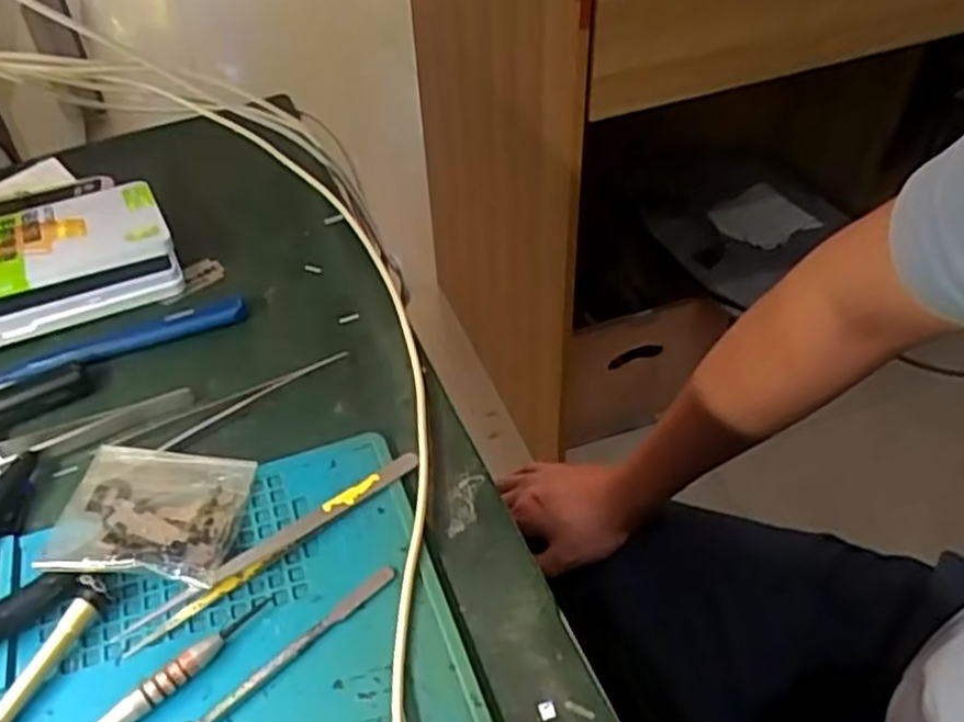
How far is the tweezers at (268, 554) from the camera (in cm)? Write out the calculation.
Edges: (123, 646), (416, 458)
Real span across the line of sight ≈ 13.7 cm
Span in the image = √((416 - 123)² + (646 - 458)²) = 348 px
Focal length ≈ 810 px
Depth = focal length · real span / span in the image = 810 · 13.7 / 348 = 31.9 cm
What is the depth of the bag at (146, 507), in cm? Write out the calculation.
Edges: (36, 566), (255, 464)
Real span across the line of sight ≈ 9.8 cm
Span in the image = √((255 - 36)² + (566 - 464)²) = 242 px
Depth = focal length · real span / span in the image = 810 · 9.8 / 242 = 32.8 cm
